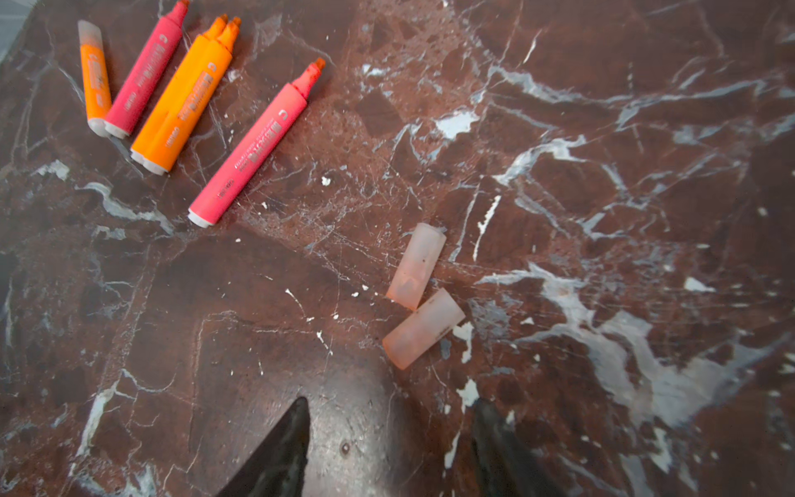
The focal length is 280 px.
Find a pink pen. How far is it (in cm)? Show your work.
Pixel: (211, 204)
Opposite edges: (195, 223), (323, 60)
Apparent span = sqrt((323 - 195)**2 + (223 - 60)**2) = 207 px
Actual span ~ 12.3 cm
Depth = focal length * actual span / apparent span = 280 * 12.3 / 207 = 16.6 cm
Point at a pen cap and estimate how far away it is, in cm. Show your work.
Pixel: (429, 323)
Opposite edges: (389, 358), (454, 301)
Apparent span = sqrt((454 - 389)**2 + (358 - 301)**2) = 86 px
Actual span ~ 3.6 cm
Depth = focal length * actual span / apparent span = 280 * 3.6 / 86 = 11.7 cm
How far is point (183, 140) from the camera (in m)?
0.201
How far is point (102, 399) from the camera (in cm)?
17.3
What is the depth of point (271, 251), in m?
0.163
